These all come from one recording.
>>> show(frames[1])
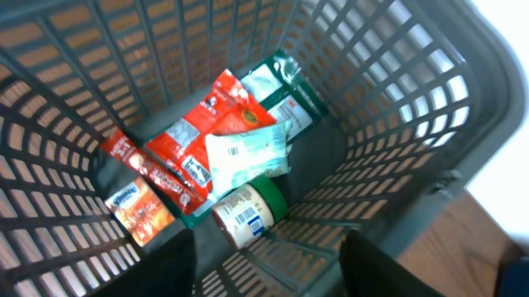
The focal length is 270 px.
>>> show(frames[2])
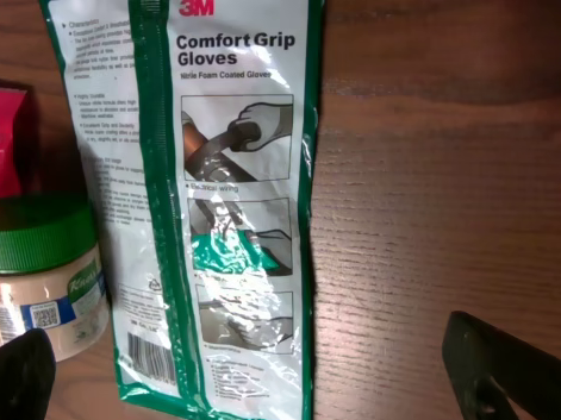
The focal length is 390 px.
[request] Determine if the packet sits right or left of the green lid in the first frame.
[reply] left
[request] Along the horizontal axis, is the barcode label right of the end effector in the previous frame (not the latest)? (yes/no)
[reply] no
